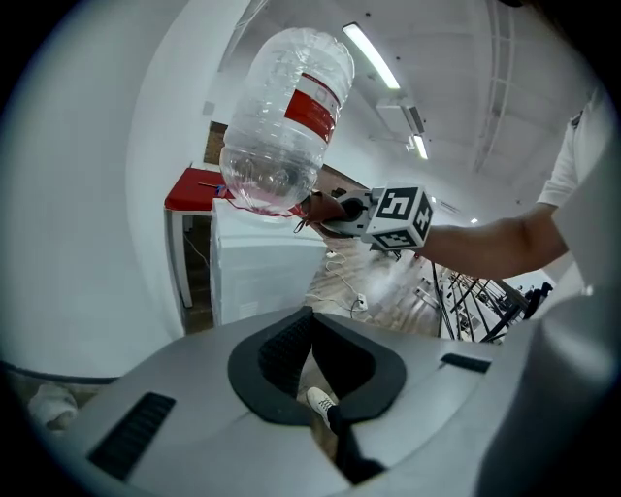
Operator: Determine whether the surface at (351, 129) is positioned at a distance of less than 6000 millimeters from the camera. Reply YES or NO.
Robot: YES.
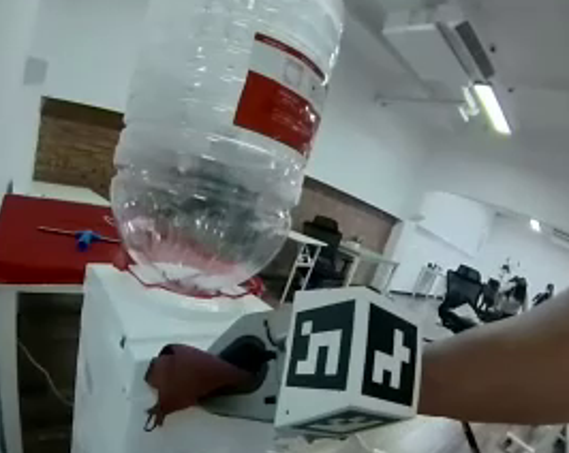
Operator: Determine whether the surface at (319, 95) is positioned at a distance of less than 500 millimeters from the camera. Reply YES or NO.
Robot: YES.
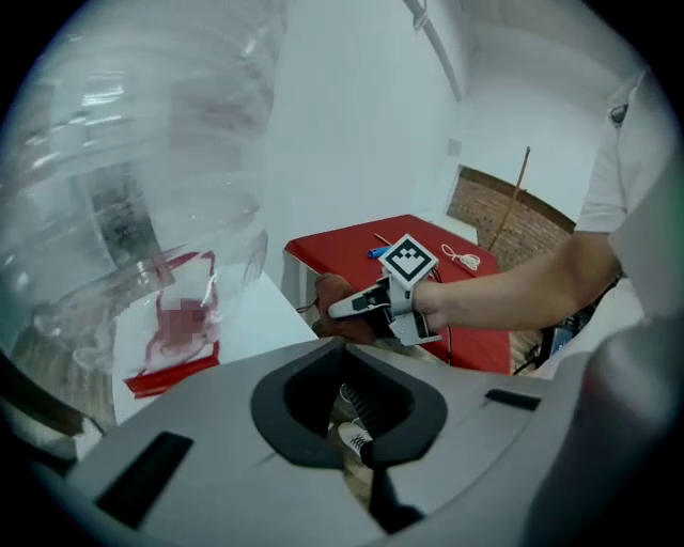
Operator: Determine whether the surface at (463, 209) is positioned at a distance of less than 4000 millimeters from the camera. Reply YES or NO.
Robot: YES.
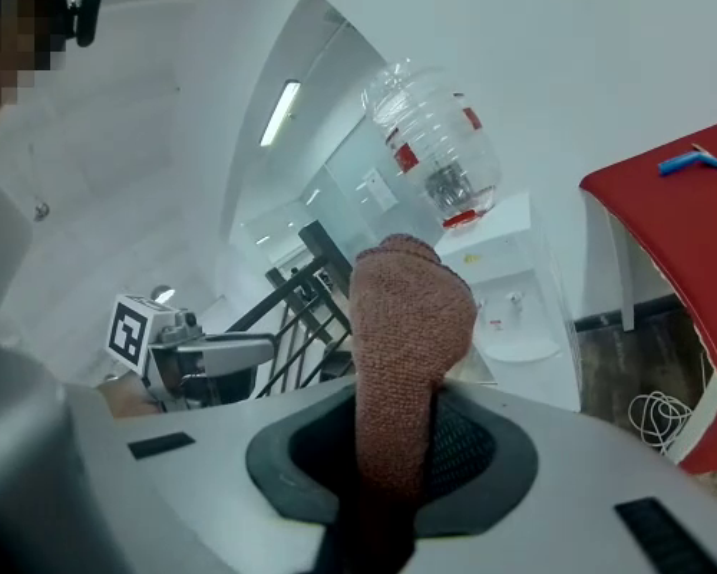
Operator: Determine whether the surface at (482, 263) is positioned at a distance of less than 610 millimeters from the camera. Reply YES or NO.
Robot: YES.
